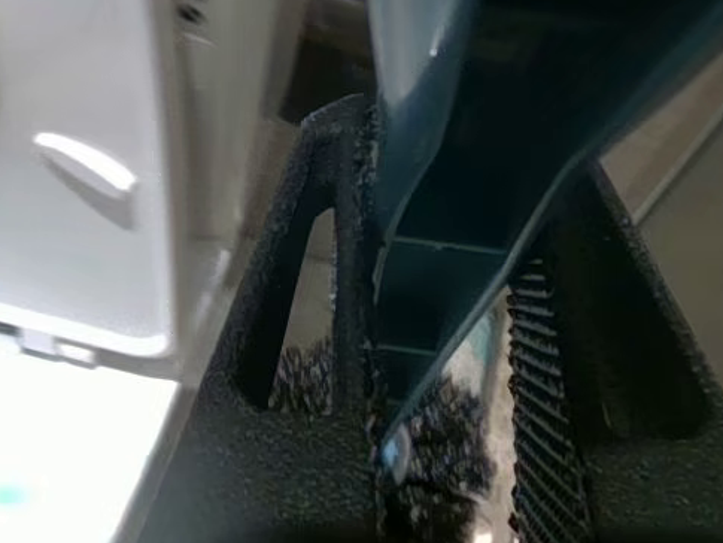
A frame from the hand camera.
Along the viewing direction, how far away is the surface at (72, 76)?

14.0 inches

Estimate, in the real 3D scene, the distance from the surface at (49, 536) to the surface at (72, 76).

10.4 inches

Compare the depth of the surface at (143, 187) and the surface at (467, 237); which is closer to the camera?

the surface at (467, 237)

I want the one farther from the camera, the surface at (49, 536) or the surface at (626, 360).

the surface at (49, 536)

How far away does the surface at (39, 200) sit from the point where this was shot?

16.6 inches

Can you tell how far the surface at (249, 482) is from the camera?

3.1 inches

